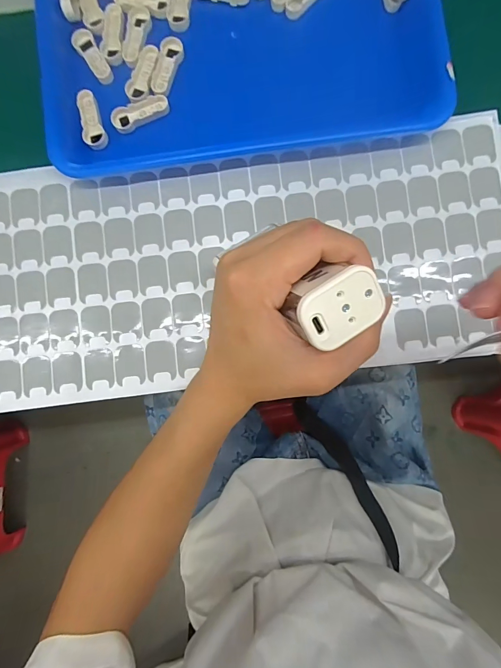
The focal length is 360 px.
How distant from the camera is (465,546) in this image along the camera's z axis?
831 millimetres

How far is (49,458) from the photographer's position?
110.7 centimetres

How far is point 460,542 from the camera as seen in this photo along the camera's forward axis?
0.853 meters

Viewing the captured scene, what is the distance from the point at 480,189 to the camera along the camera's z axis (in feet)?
0.991

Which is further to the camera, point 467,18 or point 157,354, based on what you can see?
point 467,18

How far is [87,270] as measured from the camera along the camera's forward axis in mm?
309

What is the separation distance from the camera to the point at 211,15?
321 millimetres

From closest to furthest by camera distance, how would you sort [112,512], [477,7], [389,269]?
[112,512] → [389,269] → [477,7]

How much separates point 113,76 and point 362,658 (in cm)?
50.6

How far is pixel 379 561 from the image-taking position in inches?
14.88

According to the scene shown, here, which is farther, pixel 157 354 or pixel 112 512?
pixel 157 354

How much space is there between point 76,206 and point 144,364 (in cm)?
15.2

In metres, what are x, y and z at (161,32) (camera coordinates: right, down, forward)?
(-0.079, -0.268, 0.318)

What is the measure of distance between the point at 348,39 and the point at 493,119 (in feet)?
0.469

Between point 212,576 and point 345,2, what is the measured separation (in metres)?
0.601

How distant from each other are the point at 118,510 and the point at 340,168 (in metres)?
0.317

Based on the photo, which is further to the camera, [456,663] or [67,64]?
[67,64]

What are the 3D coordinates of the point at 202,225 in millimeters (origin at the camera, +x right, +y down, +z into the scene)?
(-42, -94, 309)

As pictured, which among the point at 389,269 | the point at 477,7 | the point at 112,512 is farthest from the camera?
the point at 477,7

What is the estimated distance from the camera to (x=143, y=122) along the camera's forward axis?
0.316 meters

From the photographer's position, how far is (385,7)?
0.316 metres

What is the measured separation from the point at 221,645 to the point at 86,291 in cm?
31.0

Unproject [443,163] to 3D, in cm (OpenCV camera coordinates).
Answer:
(16.4, -14.5, 30.5)
